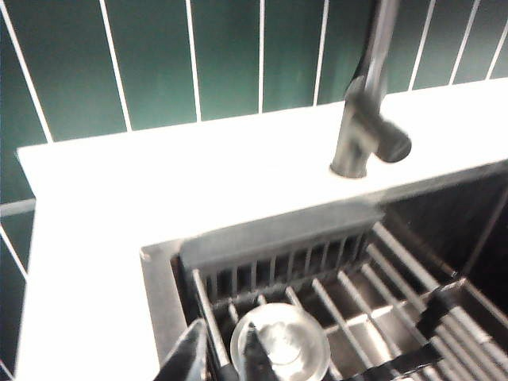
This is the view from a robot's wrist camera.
To avoid the drain rack @ column 471, row 356, does the gripper go right or left?
A: right B: left
B
Find the faucet @ column 366, row 134 in the image. Is the drain rack @ column 471, row 356 to the right or left of it?
A: right B: left
A
With respect to the faucet @ column 366, row 134, does the drain rack @ column 471, row 356 appear down or up in the frame?
A: up B: down
B
